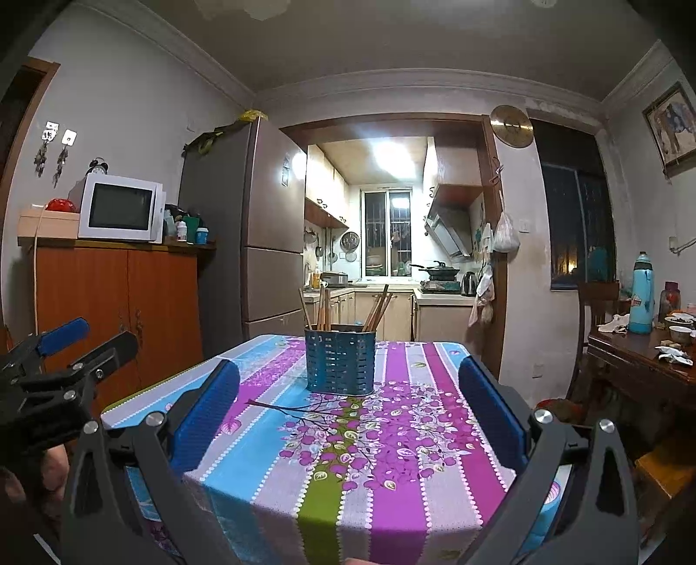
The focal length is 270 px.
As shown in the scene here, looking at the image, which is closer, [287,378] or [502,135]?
[287,378]

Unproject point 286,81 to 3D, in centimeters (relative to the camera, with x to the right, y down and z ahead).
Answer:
(-51.4, -167.5, 164.4)

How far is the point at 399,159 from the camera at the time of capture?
2.880m

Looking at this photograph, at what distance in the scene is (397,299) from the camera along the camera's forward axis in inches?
133.46

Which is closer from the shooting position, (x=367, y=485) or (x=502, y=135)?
(x=367, y=485)

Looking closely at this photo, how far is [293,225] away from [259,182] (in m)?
0.396

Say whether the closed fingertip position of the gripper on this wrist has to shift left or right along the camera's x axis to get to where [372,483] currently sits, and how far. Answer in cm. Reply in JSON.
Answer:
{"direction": "right", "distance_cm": 2.7}

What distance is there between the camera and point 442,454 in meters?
0.316

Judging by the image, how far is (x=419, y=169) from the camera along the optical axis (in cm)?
315.1

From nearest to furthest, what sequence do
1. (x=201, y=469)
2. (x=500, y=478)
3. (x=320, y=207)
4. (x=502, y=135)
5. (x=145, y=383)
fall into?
1. (x=500, y=478)
2. (x=201, y=469)
3. (x=145, y=383)
4. (x=502, y=135)
5. (x=320, y=207)

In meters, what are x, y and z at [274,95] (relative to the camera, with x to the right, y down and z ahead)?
(-0.635, -1.627, 1.761)

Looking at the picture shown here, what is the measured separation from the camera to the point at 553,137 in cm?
141.1

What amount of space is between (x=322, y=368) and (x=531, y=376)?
66.69 inches

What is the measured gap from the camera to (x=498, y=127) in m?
1.427

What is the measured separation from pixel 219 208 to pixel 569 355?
2443 mm

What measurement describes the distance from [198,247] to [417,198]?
132.91 inches

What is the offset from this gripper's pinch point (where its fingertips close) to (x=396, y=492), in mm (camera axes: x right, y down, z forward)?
(56, 211, 120)

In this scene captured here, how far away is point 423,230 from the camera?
3736 mm

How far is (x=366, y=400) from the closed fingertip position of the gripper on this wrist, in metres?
0.425

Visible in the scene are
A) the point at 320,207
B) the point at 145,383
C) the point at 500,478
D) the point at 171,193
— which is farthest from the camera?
the point at 320,207

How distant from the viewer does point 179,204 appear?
1.328 metres

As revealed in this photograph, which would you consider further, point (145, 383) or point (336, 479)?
point (145, 383)

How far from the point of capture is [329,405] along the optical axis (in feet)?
1.596

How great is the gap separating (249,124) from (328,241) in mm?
2827

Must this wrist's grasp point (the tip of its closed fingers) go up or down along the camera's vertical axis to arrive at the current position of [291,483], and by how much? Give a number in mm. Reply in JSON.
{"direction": "down", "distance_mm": 210}

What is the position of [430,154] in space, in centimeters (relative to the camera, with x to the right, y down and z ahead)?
(74.8, -122.1, 215.9)

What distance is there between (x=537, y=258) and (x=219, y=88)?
258.7cm
